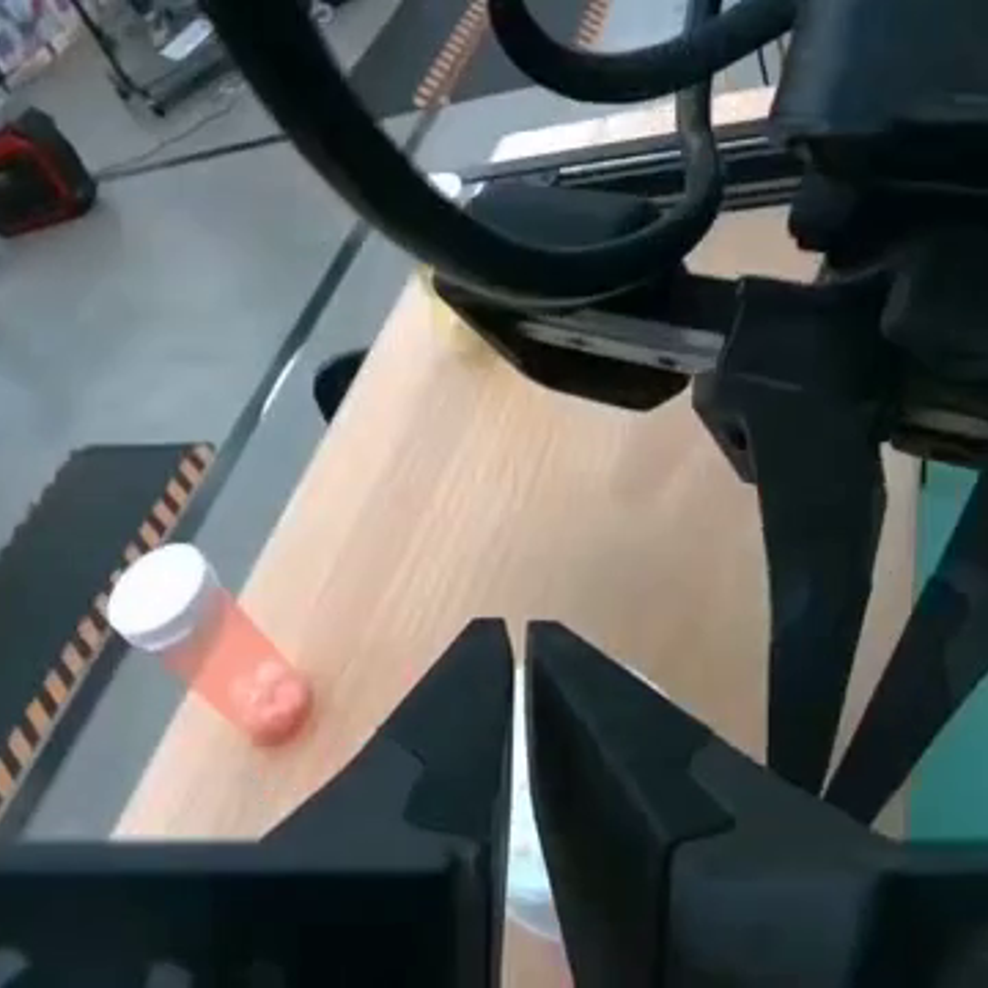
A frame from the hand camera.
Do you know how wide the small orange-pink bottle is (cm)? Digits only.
2.2

